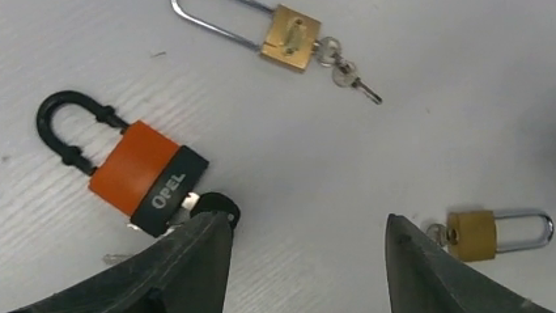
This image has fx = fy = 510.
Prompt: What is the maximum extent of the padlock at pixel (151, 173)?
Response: 8.4 cm

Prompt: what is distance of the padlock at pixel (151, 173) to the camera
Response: 24.5 cm

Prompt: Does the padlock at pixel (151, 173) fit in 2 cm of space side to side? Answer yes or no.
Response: no

